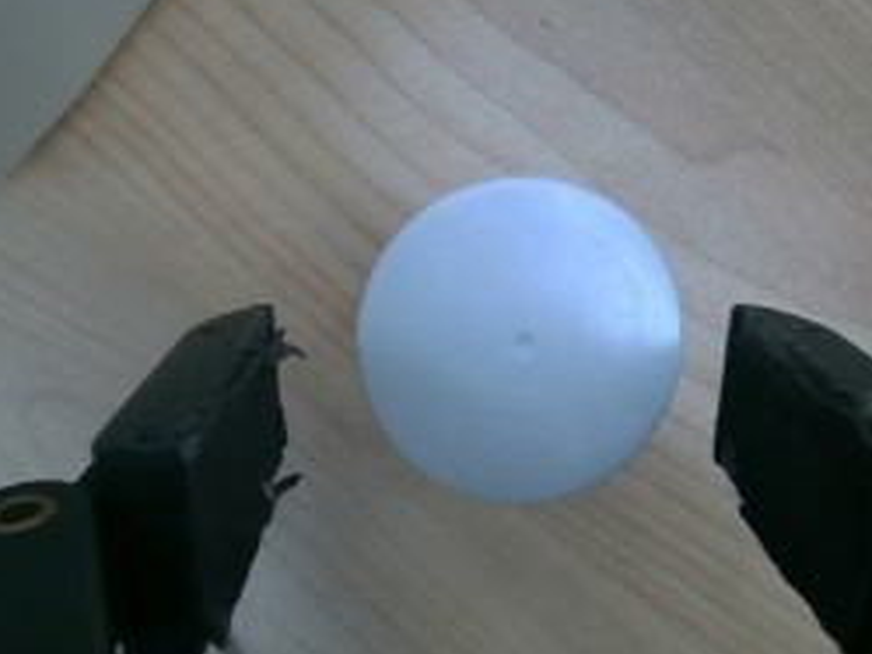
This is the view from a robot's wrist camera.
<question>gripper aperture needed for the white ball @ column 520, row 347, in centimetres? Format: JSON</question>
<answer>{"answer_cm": 3.8}</answer>
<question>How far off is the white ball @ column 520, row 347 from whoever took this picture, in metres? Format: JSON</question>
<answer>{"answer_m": 0.090}</answer>
